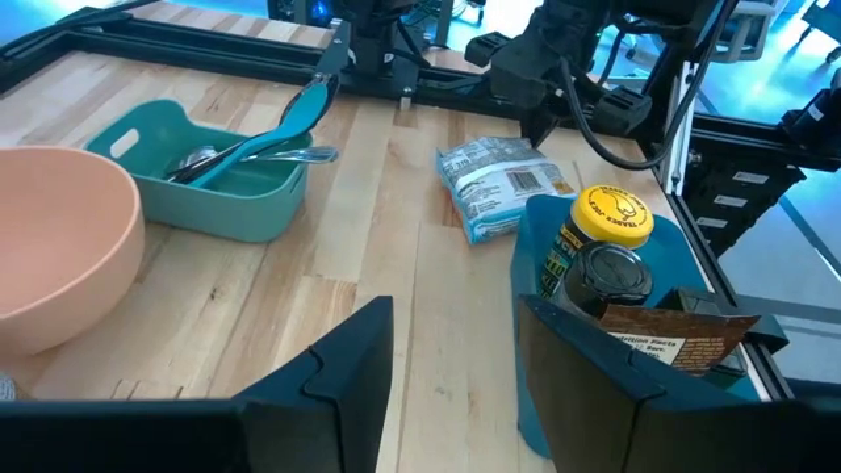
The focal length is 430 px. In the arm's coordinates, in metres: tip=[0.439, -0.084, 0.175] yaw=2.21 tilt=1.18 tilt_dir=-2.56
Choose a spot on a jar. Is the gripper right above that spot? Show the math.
Jar: at (607, 237)
Where the gripper would land: below the image
Error right in the image ≈ 0.109 m
Error up in the image ≈ 0.120 m
Image right, in the arm's axes = (cos(yaw), sin(yaw)) = (cos(2.21), sin(2.21)) = (-0.597, 0.803)
Image up, in the arm's axes = (-sin(yaw), cos(yaw)) = (-0.803, -0.597)
Move = error right × image right + error up × image up = 0.109 × (-0.597, 0.803) + 0.120 × (-0.803, -0.597) = (-0.161, 0.016) m
Target = tip + move = (0.439, -0.084) + (-0.161, 0.016) = (0.278, -0.068) m
Length of the move = √((-0.161)² + 0.016²) = 0.162 m
Lined up (within 0.02 m)? 0.162 ≥ 0.02, so no
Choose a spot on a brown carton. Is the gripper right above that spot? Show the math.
Brown carton: at (683, 344)
Where the gripper would land: below the image
Error right in the image ≈ 0.132 m
Error up in the image ≈ 0.054 m
Image right, in the arm's axes = (cos(yaw), sin(yaw)) = (cos(2.21), sin(2.21)) = (-0.597, 0.803)
Image up, in the arm's axes = (-sin(yaw), cos(yaw)) = (-0.803, -0.597)
Move = error right × image right + error up × image up = 0.132 × (-0.597, 0.803) + 0.054 × (-0.803, -0.597) = (-0.122, 0.074) m
Target = tip + move = (0.439, -0.084) + (-0.122, 0.074) = (0.317, -0.010) m
Length of the move = √((-0.122)² + 0.074²) = 0.143 m
Lined up (within 0.02 m)? 0.143 ≥ 0.02, so no
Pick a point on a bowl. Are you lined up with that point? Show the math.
Bowl: at (59, 243)
Where the gripper would land: below the image
Error right in the image ≈ -0.252 m
Error up in the image ≈ 0.152 m
Image right, in the arm's axes = (cos(yaw), sin(yaw)) = (cos(2.21), sin(2.21)) = (-0.597, 0.803)
Image up, in the arm's axes = (-sin(yaw), cos(yaw)) = (-0.803, -0.597)
Move = error right × image right + error up × image up = -0.252 × (-0.597, 0.803) + 0.152 × (-0.803, -0.597) = (0.028, -0.293) m
Target = tip + move = (0.439, -0.084) + (0.028, -0.293) = (0.467, -0.377) m
Length of the move = √(0.028² + (-0.293)²) = 0.294 m
Lined up (within 0.02 m)? 0.294 ≥ 0.02, so no
